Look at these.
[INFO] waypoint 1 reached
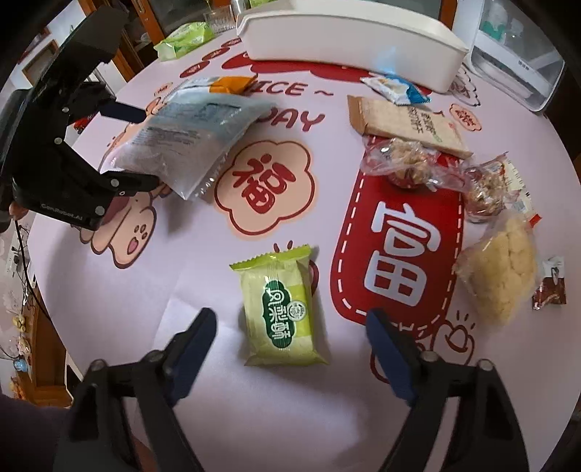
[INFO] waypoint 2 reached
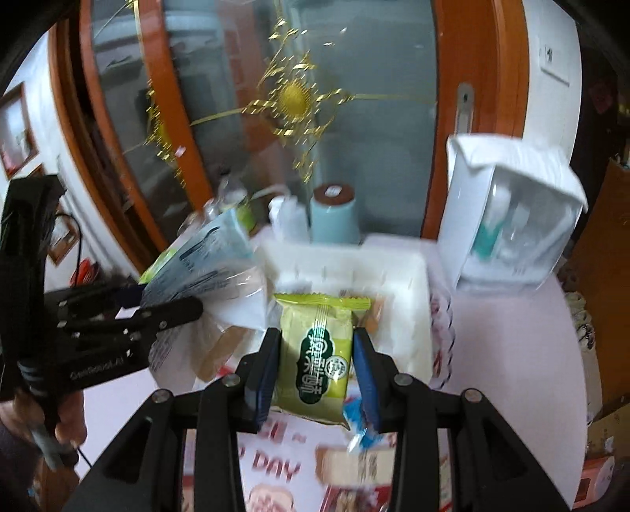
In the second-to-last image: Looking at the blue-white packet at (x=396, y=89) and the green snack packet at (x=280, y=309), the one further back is the blue-white packet.
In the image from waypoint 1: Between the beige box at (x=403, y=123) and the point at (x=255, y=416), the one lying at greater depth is the beige box at (x=403, y=123).
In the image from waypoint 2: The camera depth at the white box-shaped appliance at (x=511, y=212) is 0.29 m.
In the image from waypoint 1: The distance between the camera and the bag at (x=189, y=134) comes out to 0.16 m.
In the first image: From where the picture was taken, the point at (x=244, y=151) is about 0.18 m away.
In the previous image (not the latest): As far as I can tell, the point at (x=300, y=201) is 0.16 m from the camera.
